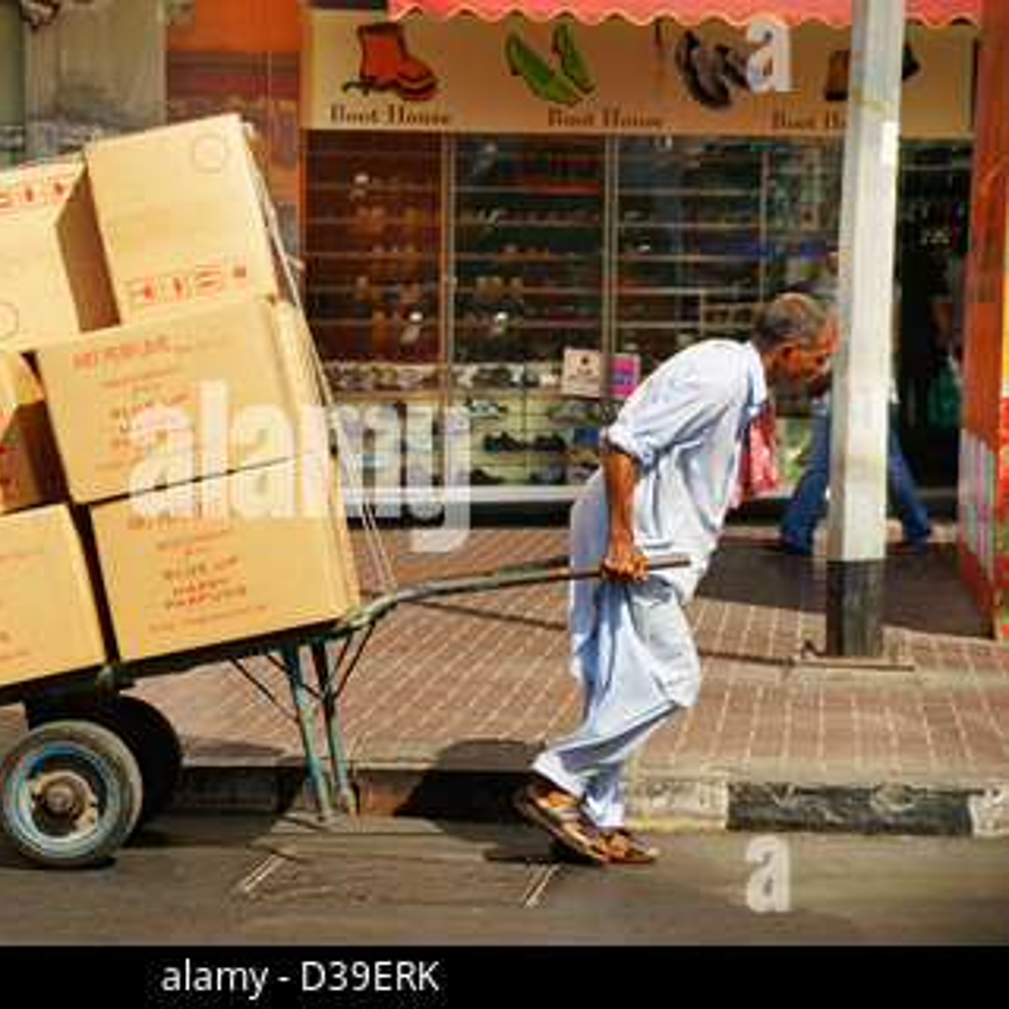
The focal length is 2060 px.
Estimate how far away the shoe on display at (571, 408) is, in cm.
1444.5
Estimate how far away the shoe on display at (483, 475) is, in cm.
1446.9
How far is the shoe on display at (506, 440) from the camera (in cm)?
1445.3
